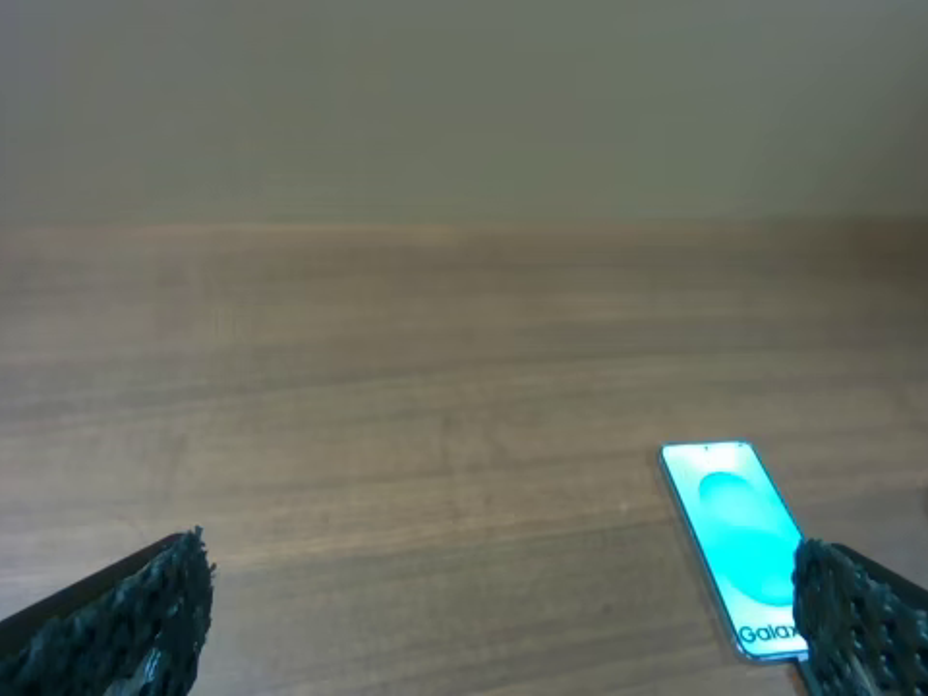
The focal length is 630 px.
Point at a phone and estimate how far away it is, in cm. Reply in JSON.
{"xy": [739, 521], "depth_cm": 38.7}
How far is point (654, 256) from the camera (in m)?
0.651
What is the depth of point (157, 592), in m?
0.081
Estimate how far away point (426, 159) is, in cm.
61.1
